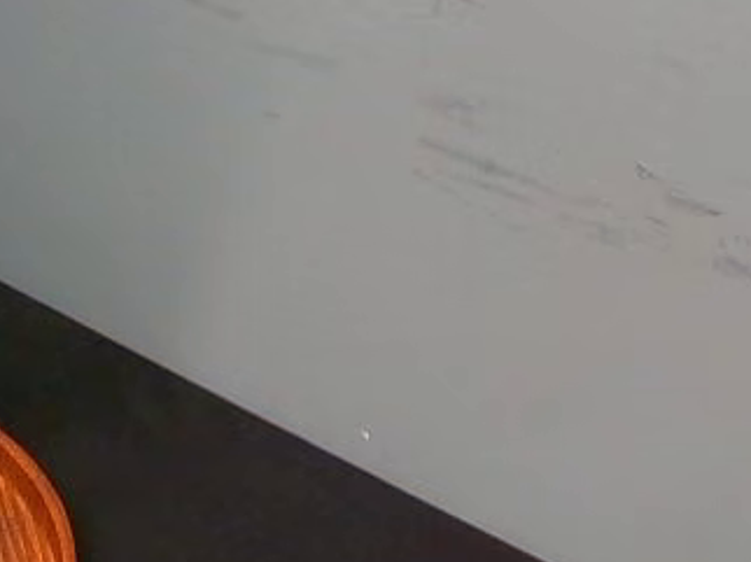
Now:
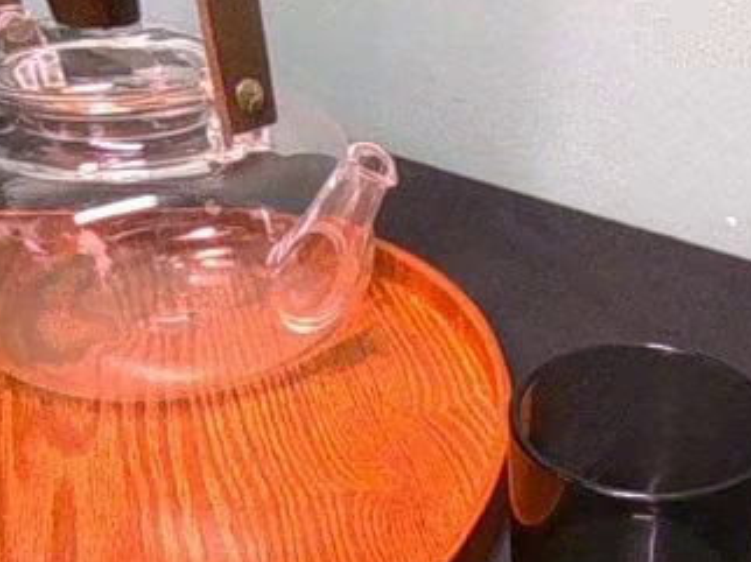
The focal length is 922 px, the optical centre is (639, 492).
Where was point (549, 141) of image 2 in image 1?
[194, 321]
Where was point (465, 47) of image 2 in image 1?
[119, 214]
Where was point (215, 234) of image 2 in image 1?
out of view
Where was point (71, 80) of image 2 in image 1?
out of view
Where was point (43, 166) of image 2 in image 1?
out of view
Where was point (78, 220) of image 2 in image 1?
out of view
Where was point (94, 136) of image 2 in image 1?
out of view
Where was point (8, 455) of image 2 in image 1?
out of view
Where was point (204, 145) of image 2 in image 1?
out of view
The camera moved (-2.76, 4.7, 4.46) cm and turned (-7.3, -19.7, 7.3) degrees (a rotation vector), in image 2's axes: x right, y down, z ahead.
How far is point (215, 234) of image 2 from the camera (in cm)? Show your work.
In image 1: out of view, so can't triangulate
Estimated depth: about 27.7 cm
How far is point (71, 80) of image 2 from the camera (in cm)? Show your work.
In image 1: out of view, so can't triangulate
Estimated depth: about 27.1 cm
